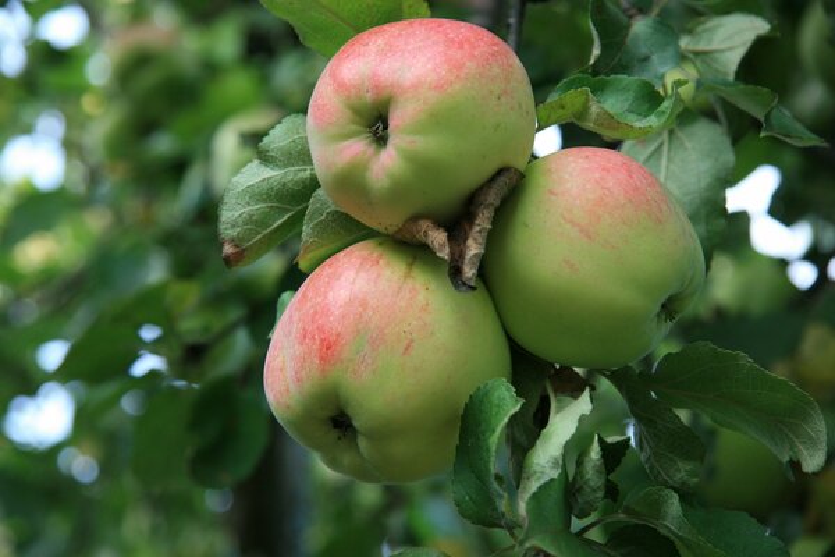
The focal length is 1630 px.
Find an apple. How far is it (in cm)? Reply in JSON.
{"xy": [382, 362], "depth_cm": 50.0}
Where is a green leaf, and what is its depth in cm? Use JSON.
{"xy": [743, 401], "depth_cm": 54.3}
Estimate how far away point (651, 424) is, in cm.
55.2
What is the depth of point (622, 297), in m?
0.507
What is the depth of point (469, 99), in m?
0.504
